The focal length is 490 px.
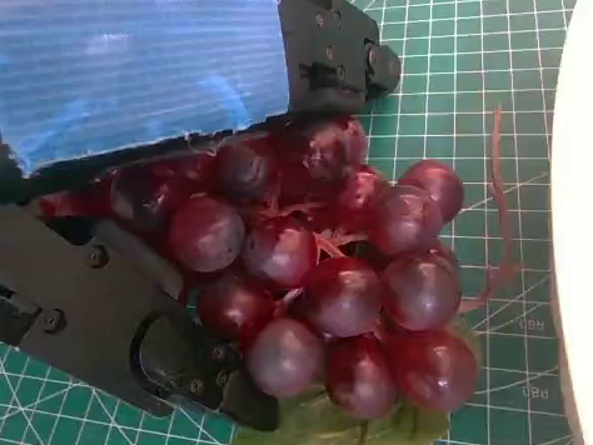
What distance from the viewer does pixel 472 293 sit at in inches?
5.64

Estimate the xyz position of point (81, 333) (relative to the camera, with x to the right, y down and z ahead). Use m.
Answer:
(-0.035, 0.018, 0.079)

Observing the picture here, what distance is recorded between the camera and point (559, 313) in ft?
0.260

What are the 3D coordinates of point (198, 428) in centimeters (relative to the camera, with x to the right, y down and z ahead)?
(-2.8, 5.9, 14.0)

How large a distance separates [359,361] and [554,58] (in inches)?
5.73

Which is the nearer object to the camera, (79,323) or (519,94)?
(79,323)

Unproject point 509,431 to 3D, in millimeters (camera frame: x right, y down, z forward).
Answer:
(54, 53, 123)

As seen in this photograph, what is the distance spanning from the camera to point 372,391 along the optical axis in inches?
3.83

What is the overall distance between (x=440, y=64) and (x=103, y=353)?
163 mm

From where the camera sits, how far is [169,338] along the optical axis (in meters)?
0.091

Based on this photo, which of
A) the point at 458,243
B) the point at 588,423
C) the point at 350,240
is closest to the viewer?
the point at 588,423

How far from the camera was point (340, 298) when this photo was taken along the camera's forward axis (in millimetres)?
97

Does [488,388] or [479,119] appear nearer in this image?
[488,388]

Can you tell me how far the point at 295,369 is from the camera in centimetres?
9.6

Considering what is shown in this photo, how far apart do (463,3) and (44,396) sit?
21.7 centimetres

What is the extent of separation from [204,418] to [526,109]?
0.147 meters

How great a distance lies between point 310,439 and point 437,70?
5.59 inches

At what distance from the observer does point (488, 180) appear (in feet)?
0.528

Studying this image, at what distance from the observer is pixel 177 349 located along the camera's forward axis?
91mm

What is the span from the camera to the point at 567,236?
8.3 cm

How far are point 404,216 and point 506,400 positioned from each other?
0.063 m

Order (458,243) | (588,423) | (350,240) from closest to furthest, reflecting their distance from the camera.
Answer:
(588,423) → (350,240) → (458,243)

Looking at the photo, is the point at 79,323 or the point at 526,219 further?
the point at 526,219
